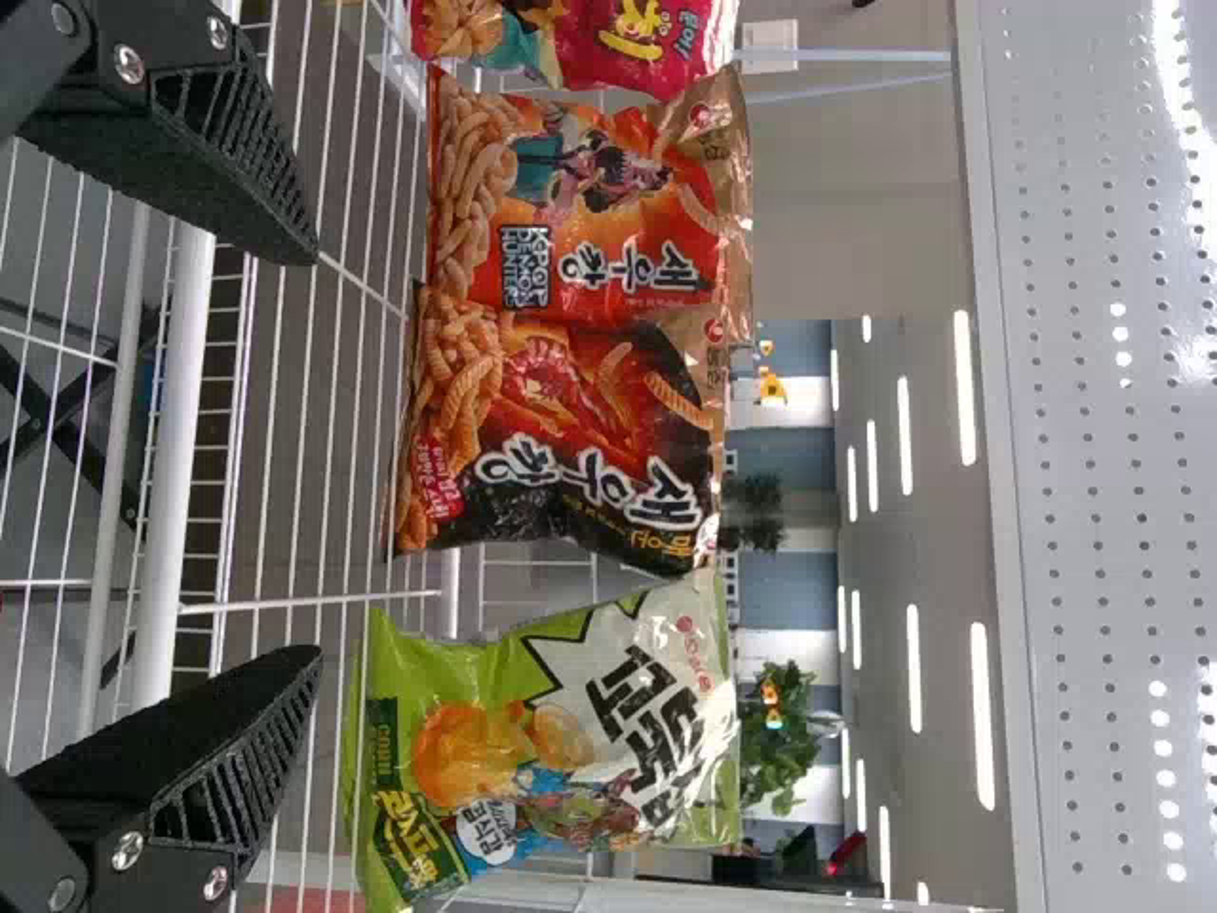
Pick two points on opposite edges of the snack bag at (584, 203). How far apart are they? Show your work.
Real size ≈ 19.9 cm
Edge pixels: (431, 203), (750, 205)
Apparent size = √((750 − 431)² + (205 − 203)²) = 319 px
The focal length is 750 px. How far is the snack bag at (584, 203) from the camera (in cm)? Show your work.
Depth = focal length × real size ÷ apparent size = 750 × 19.9 ÷ 319 = 46.8 cm
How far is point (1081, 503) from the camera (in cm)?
43.7
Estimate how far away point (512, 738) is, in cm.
40.1
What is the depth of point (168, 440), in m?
0.264
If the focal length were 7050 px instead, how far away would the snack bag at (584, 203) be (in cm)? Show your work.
Depth = focal length × real size ÷ apparent size = 7050 × 19.9 ÷ 319 = 439.8 cm
